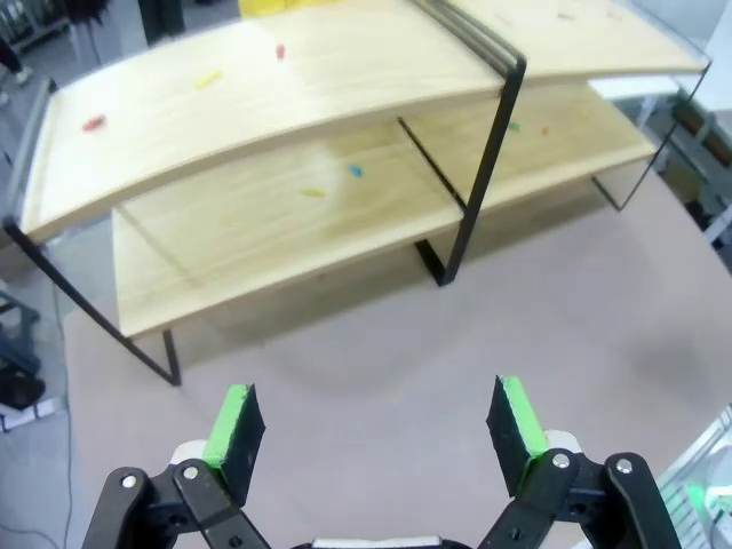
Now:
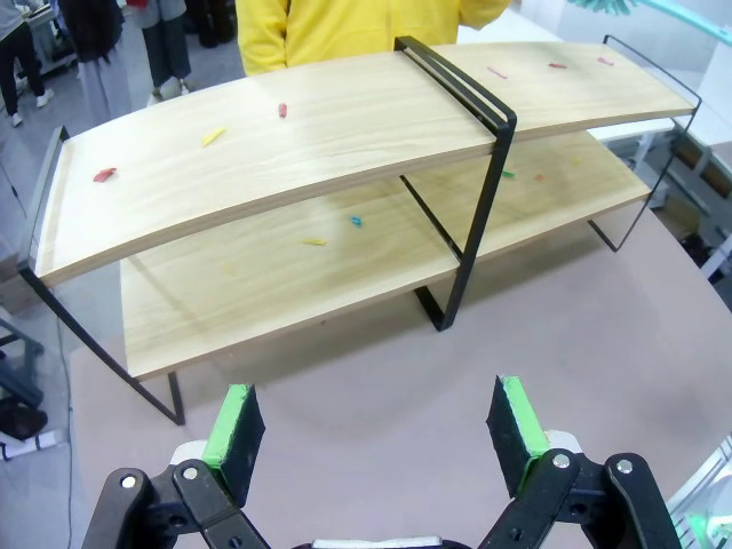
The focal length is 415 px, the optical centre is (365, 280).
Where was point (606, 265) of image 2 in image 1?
[610, 224]
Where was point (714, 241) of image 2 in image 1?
[714, 210]
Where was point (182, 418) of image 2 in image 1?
[178, 378]
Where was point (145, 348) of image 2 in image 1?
[138, 305]
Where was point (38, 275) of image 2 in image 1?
[24, 230]
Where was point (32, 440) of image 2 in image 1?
[31, 410]
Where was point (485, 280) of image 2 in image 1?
[488, 235]
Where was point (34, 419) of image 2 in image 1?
[32, 388]
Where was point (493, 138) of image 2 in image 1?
[502, 81]
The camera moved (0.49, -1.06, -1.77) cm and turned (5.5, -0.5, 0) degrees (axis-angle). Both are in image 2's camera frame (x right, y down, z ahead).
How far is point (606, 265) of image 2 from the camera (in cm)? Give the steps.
Same point in image 1: (610, 224)
Lens distortion: too large to triangulate
Depth by eye ≈ 68.7 cm
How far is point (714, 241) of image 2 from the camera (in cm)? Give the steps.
Same point in image 1: (714, 210)
Lens distortion: too large to triangulate
Depth by eye ≈ 157.4 cm
